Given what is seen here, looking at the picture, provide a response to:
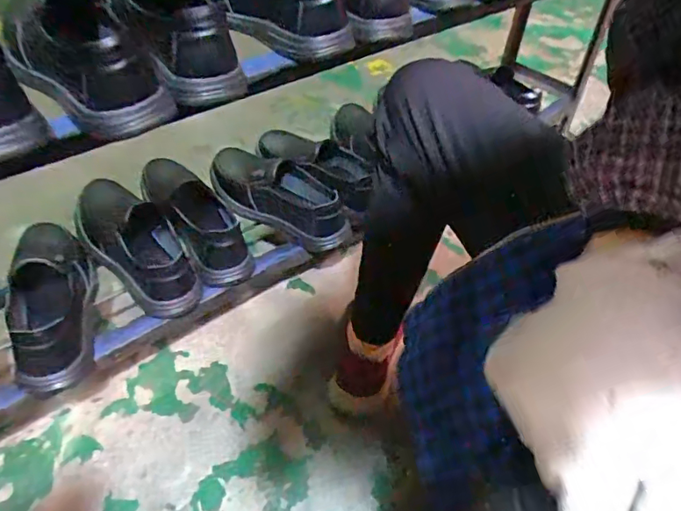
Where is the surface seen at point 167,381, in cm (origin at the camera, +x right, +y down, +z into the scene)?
(-26.3, 19.1, 78.7)

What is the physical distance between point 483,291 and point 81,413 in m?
0.614

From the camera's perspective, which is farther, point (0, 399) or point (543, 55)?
point (543, 55)

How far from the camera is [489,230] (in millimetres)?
644

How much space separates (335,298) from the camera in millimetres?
931

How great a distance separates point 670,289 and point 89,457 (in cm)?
72.7

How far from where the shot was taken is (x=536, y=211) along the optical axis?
631 millimetres

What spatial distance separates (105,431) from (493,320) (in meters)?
0.581

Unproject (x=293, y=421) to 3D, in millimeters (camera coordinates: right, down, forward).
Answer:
(-67, 238, 744)

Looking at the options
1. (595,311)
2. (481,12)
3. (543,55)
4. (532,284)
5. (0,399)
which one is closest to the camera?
(595,311)

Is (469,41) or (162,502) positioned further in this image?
(469,41)

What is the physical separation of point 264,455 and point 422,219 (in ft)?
1.248

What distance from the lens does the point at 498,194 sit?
61.6 cm

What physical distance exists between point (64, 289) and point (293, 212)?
35.9cm

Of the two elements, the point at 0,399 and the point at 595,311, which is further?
the point at 0,399

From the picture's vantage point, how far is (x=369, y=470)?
2.308 ft

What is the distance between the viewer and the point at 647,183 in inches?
8.89

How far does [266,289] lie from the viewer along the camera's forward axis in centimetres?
91.0

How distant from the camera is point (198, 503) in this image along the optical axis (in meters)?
0.657

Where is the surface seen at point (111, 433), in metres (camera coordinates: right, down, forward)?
(-0.321, 0.250, 0.728)

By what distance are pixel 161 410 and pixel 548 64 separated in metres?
1.558

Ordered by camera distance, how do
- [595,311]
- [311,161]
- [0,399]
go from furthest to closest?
1. [311,161]
2. [0,399]
3. [595,311]

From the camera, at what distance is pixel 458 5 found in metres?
0.778
